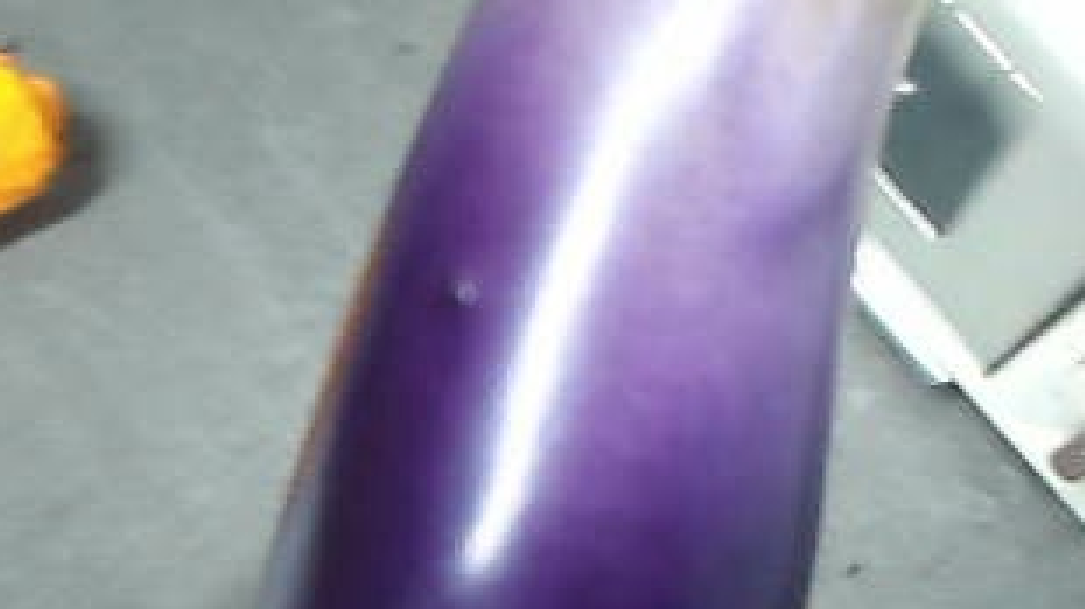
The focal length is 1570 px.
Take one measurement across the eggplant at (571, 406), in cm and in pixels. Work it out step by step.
Physical span ≈ 3.2 cm
Opposite edges: (336, 367), (826, 449)
Span in pixels = √((826 - 336)² + (449 - 367)²) = 497 px
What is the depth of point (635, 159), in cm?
9.7
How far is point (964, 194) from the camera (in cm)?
41.2
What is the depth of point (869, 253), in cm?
46.3
